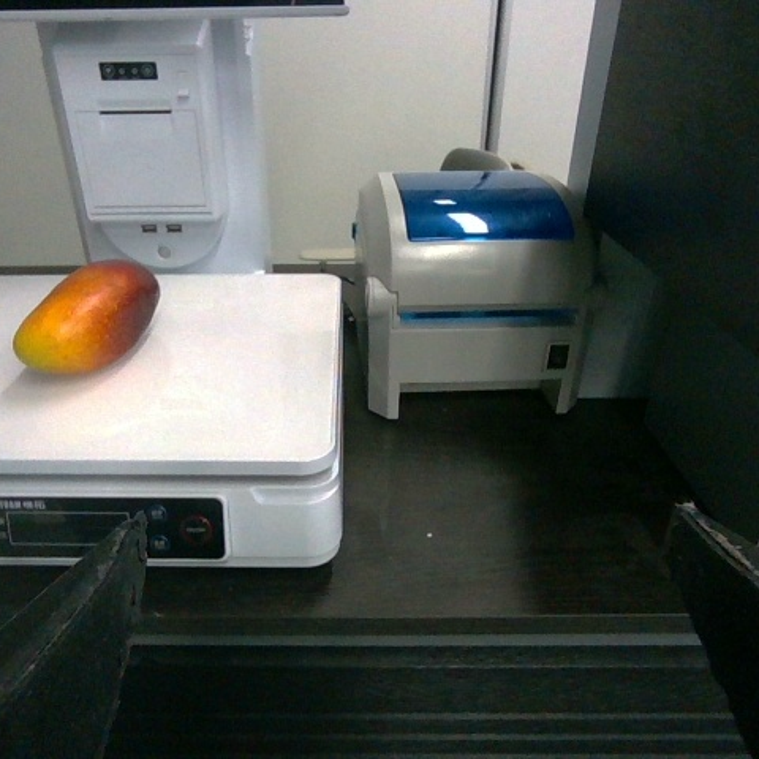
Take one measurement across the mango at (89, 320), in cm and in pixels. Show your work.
True size: about 5.9 cm
Endpoints: (56, 286), (124, 355)
Size in the image = sqrt((124 - 56)^2 + (355 - 286)^2) = 97 px
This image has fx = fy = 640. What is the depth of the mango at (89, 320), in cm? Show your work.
Depth = focal length * true size / size in the image = 640 * 5.9 / 97 = 38.9 cm
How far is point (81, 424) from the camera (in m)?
0.361
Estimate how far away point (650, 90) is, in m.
0.370
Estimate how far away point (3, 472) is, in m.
0.334
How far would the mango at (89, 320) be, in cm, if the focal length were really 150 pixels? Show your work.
Depth = focal length * true size / size in the image = 150 * 5.9 / 97 = 9.1 cm
